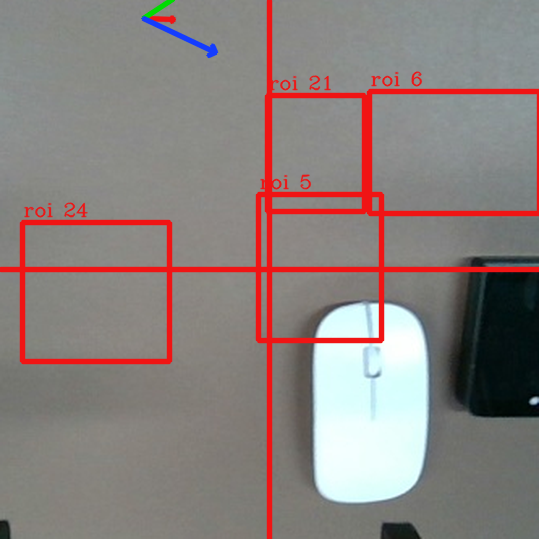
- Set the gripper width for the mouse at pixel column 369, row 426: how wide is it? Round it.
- around 2 inches
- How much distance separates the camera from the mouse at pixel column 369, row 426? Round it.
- around 12 inches
